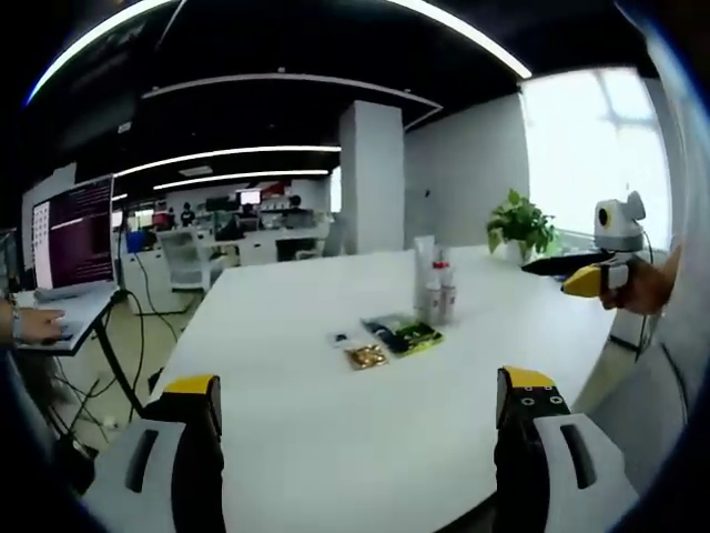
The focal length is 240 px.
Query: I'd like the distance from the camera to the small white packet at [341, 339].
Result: Approx. 1.4 ft.
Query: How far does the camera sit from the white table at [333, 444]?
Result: Approx. 0.7 ft.
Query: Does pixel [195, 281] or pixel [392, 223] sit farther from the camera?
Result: Pixel [392, 223].
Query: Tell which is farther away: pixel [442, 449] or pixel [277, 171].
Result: Pixel [277, 171].
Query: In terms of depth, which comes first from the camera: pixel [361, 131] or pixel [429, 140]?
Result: Pixel [361, 131].
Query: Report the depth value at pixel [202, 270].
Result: Approx. 5.2 ft.
